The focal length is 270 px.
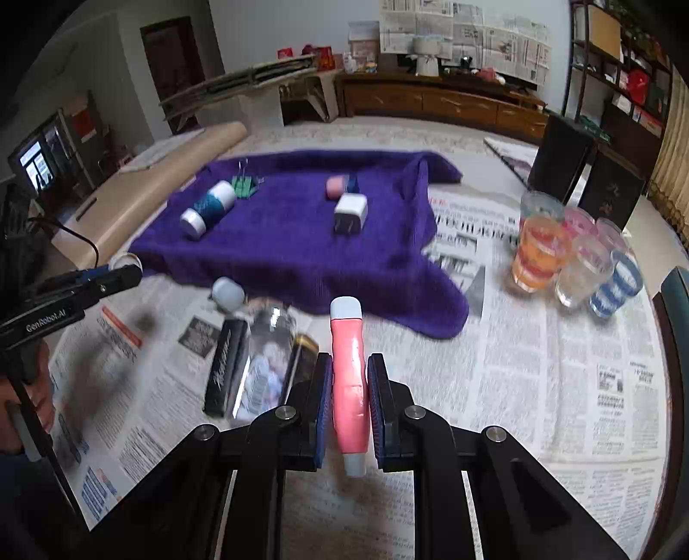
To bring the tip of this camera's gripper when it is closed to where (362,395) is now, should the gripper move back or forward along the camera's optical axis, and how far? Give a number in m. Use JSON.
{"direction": "back", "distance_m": 0.027}

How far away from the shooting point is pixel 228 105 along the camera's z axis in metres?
1.08

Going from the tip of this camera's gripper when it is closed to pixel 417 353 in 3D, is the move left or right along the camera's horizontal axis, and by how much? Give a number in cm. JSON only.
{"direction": "right", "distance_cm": 4.5}

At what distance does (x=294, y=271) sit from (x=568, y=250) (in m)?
0.21

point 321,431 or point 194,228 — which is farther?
point 194,228

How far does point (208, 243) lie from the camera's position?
0.27m

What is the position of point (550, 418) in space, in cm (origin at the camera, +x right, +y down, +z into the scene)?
(13.9, 8.5, 12.9)

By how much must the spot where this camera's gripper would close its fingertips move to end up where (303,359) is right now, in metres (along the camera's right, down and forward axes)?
(-0.030, 0.004, 0.031)

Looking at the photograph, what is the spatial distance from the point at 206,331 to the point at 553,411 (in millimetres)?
276

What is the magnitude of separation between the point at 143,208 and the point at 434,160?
1.531 feet

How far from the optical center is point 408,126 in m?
1.51

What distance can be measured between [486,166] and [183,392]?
1.520ft

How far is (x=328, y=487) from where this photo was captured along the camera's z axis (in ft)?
0.41

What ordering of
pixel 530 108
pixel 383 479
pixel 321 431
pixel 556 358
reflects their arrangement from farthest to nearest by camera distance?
pixel 530 108 → pixel 556 358 → pixel 383 479 → pixel 321 431

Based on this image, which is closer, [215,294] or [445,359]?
[445,359]

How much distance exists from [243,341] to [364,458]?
0.425 feet

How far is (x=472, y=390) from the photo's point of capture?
0.15 meters

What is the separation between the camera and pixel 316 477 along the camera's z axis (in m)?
0.13

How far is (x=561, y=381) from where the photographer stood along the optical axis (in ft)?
0.47

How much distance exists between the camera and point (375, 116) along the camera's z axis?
169.6 centimetres

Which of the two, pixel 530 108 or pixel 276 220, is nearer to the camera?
pixel 276 220

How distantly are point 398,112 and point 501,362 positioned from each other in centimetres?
202.0

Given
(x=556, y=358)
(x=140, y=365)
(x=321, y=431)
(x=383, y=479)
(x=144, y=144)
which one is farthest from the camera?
(x=144, y=144)

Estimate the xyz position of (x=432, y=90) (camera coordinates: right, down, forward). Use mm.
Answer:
(578, -1427, 1382)

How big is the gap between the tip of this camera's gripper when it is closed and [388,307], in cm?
6.8

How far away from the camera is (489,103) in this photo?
1287mm

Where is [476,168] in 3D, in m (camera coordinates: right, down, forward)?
(0.185, -0.186, 0.326)
